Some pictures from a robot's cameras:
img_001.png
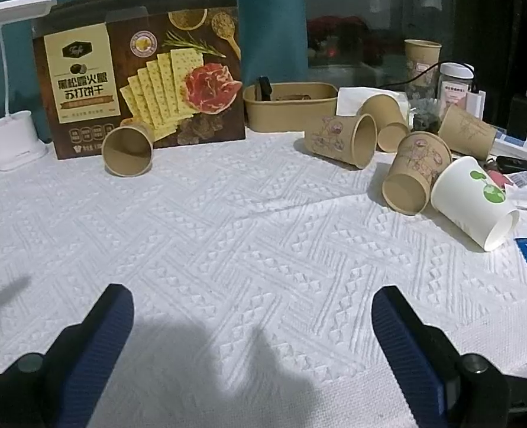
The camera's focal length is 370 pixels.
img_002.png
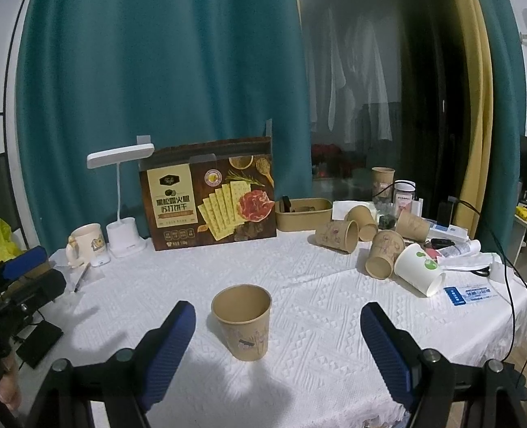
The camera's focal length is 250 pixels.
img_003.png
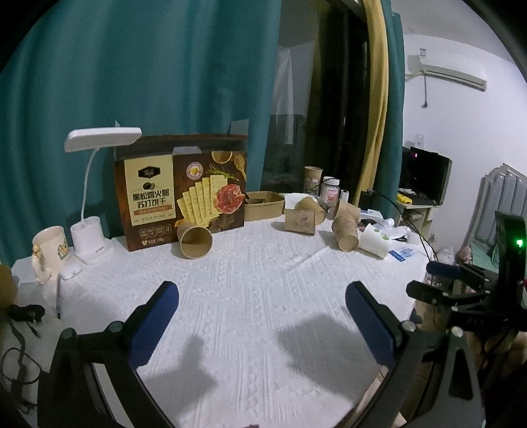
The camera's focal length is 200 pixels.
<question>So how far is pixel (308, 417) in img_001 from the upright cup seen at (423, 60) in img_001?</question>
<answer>63.9 centimeters.</answer>
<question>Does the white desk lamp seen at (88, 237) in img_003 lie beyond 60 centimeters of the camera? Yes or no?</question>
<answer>No.</answer>
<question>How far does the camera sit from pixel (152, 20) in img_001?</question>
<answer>46.0 centimeters.</answer>
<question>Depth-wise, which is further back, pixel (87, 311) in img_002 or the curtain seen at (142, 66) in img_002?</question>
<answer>The curtain seen at (142, 66) in img_002.</answer>
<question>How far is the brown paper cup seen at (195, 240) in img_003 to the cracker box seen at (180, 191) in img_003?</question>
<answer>11.8 centimeters.</answer>
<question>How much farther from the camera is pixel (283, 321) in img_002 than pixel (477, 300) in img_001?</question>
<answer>8.6 centimeters.</answer>
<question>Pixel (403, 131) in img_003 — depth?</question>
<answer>160.9 centimeters.</answer>
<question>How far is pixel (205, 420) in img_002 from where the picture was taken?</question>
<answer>20.2 centimeters.</answer>
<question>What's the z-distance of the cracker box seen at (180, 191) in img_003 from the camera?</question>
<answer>44.3 centimeters.</answer>
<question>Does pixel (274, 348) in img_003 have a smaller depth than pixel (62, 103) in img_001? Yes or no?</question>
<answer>Yes.</answer>
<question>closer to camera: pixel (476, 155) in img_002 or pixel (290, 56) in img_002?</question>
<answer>Pixel (290, 56) in img_002.</answer>
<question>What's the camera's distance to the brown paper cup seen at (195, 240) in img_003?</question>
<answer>45.5 centimeters.</answer>
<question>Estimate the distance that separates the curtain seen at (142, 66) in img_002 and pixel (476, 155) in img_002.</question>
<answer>121.9 centimeters.</answer>
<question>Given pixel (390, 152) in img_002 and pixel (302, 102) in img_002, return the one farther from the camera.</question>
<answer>Pixel (390, 152) in img_002.</answer>
